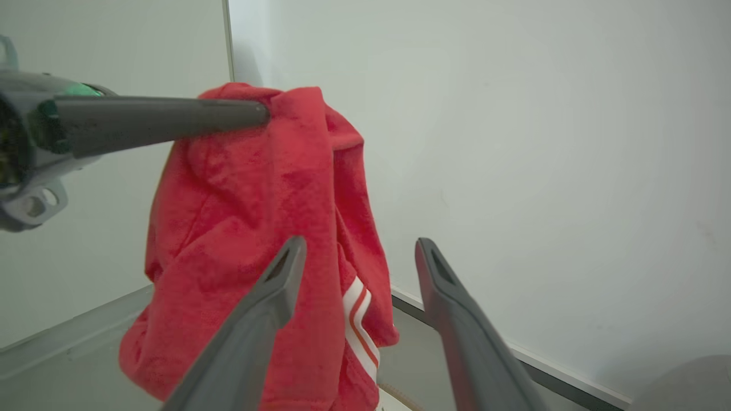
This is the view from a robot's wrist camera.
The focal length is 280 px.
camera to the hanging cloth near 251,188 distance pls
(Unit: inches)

5.0 inches.

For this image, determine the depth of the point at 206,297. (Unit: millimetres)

126 millimetres.

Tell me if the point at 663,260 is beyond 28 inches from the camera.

No.

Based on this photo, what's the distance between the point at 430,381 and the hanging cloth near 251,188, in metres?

0.658 metres.

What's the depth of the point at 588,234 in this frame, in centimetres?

48.4 centimetres.

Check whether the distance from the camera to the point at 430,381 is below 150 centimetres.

Yes.

